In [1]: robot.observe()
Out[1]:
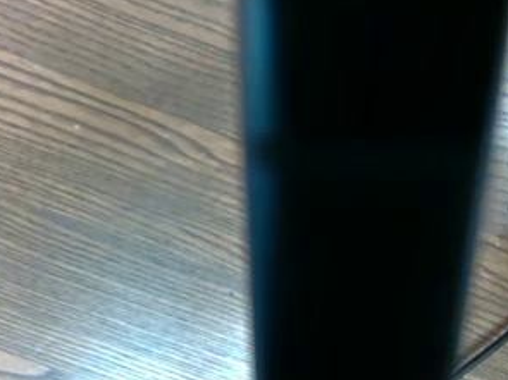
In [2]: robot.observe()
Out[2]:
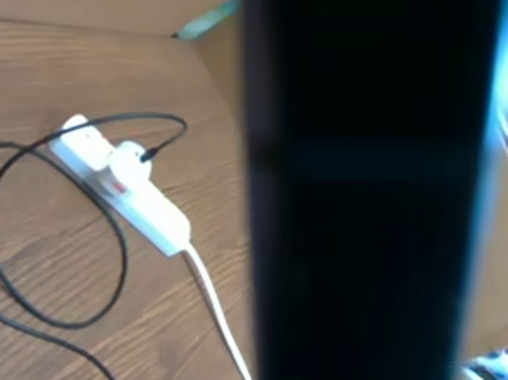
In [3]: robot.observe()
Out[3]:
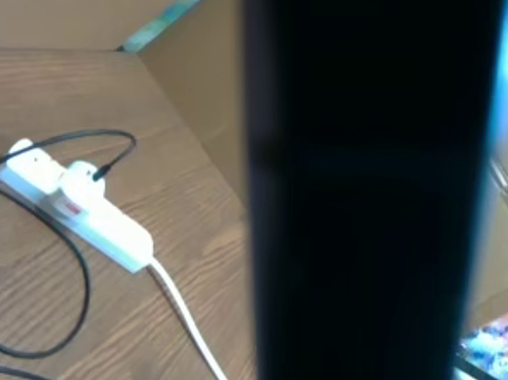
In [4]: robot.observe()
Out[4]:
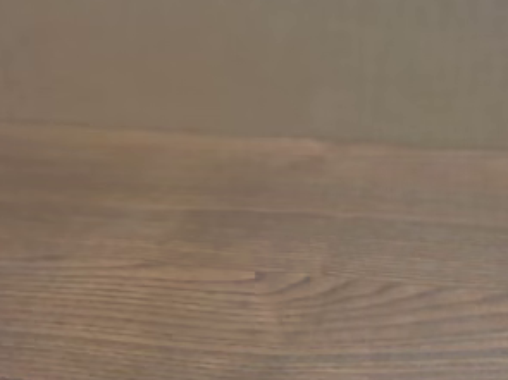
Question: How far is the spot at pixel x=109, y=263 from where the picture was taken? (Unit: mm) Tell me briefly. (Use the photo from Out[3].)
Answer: It's 699 mm away.

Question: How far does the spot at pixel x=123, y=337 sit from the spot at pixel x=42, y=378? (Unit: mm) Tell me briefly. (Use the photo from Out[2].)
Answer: 111 mm

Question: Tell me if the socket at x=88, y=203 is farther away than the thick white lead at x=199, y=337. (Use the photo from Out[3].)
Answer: no

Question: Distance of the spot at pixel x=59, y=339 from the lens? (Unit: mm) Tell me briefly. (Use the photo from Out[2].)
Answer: It's roughly 534 mm from the lens.

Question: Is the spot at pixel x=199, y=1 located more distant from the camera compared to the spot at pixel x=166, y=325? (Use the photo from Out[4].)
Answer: yes

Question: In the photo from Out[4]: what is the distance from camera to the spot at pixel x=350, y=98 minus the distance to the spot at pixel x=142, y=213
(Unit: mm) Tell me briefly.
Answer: 109 mm more distance.

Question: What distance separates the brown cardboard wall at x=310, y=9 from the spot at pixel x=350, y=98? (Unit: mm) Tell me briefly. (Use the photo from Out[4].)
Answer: Close to 100 mm.

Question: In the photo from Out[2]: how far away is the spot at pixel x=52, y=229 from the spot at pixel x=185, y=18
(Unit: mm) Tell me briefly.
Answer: I get 551 mm.

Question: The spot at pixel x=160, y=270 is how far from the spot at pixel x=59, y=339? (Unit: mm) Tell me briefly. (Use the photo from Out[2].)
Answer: ~188 mm

